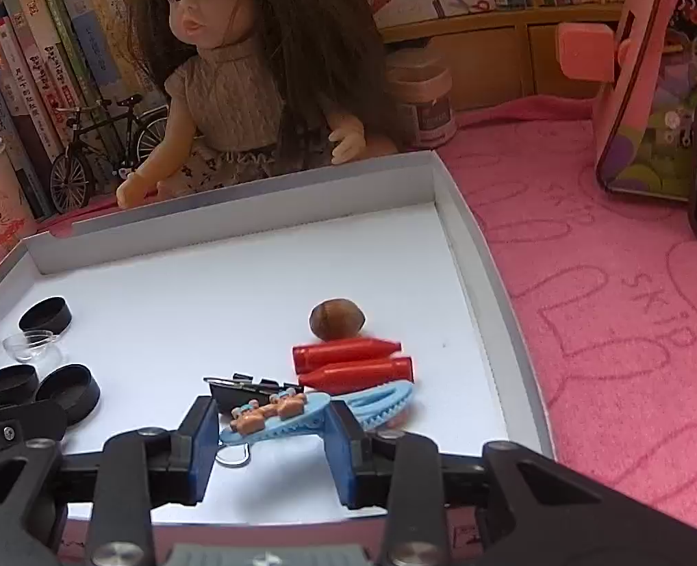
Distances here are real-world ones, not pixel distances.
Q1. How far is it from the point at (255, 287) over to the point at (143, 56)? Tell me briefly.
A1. Looks like 22.6 cm.

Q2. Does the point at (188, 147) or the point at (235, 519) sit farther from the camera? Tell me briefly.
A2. Farther: the point at (188, 147)

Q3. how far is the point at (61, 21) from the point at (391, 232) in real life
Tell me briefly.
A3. About 37.7 cm.

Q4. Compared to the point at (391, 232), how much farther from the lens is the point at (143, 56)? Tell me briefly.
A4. 5.8 cm behind.

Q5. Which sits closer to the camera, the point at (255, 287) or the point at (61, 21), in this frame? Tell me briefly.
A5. Should be the point at (255, 287).

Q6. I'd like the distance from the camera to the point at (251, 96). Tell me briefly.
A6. 33.7 cm.

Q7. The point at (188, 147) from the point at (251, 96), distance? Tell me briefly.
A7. roughly 6.9 cm

